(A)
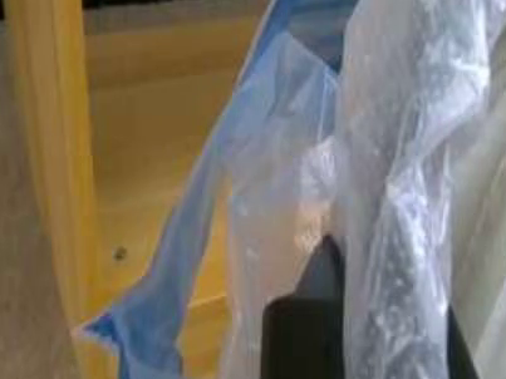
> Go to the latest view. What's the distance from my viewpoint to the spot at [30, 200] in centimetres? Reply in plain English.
The spot at [30, 200] has a depth from the camera of 74.8 cm.
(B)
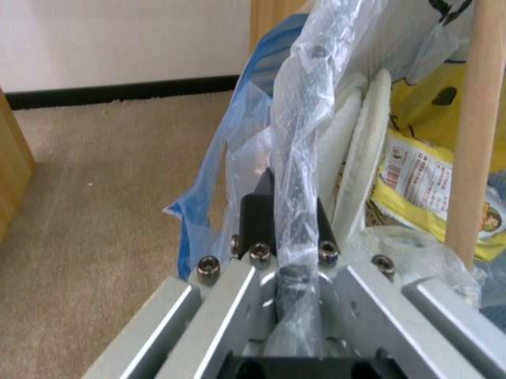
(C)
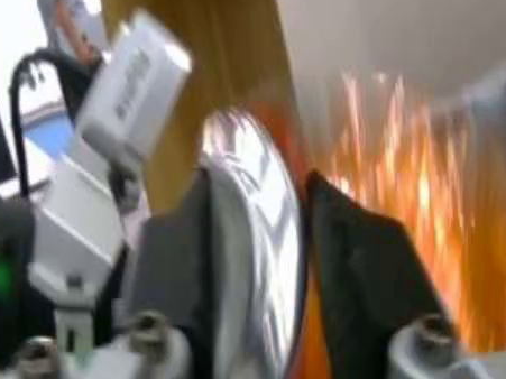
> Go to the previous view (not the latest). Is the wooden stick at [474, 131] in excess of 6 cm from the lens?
Yes.
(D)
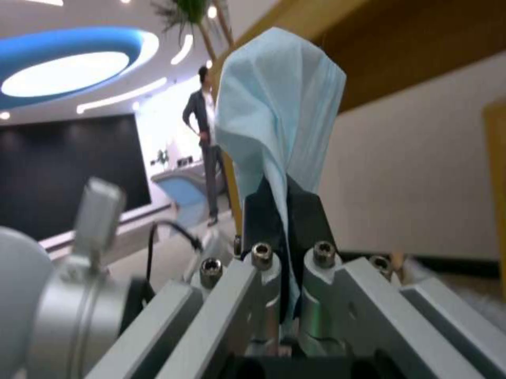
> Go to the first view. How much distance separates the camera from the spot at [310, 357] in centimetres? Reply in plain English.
The spot at [310, 357] sits 11.0 cm from the camera.
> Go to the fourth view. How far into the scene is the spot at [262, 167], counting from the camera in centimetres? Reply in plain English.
The spot at [262, 167] has a depth from the camera of 13.4 cm.
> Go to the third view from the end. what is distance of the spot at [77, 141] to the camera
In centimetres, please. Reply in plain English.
The z-distance from the camera to the spot at [77, 141] is 82.2 cm.
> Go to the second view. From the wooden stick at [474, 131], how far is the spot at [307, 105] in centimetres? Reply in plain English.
distance from the wooden stick at [474, 131] to the spot at [307, 105] is roughly 9.0 cm
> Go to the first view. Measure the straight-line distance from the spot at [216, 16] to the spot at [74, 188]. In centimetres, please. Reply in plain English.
Between the spot at [216, 16] and the spot at [74, 188], the distance is 65.1 cm.
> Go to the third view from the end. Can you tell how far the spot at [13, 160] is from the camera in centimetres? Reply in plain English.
The spot at [13, 160] is at a depth of 67.3 cm.
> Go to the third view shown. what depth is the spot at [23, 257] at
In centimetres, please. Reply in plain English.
From the lens, the spot at [23, 257] is about 16.2 cm away.
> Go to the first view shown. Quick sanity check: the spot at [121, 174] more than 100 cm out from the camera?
No.
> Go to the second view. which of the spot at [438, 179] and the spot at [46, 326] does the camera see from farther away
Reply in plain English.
When the spot at [438, 179] and the spot at [46, 326] are compared by camera distance, the farther is the spot at [46, 326].
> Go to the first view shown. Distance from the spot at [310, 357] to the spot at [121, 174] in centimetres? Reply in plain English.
The actual distance between the spot at [121, 174] and the spot at [310, 357] is close to 54.7 cm.
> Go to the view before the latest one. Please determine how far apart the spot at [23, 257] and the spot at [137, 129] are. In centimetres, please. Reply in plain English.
The distance of the spot at [23, 257] from the spot at [137, 129] is about 4.6 cm.
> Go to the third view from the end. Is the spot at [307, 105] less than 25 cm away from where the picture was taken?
Yes.
